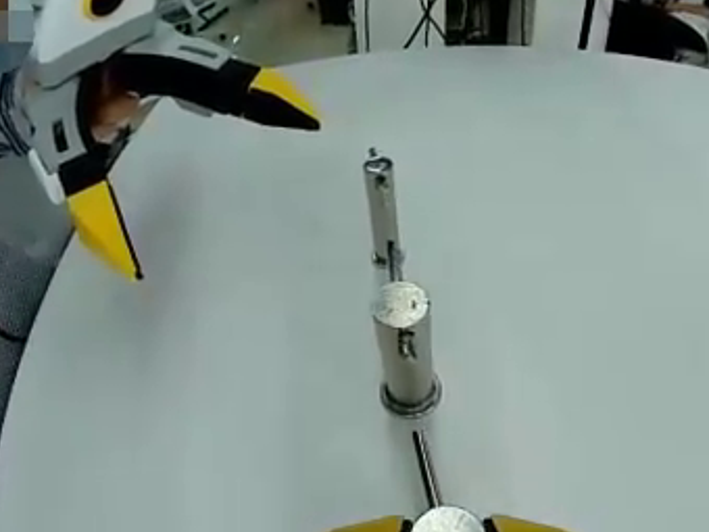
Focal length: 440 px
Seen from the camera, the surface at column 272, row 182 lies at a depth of 12.6in.
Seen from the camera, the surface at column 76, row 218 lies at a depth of 6.6in.
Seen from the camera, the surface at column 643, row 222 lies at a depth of 9.7in.
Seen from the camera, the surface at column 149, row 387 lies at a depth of 8.4in.
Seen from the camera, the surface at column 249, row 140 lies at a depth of 14.7in.
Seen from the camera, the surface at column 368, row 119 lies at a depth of 14.6in.
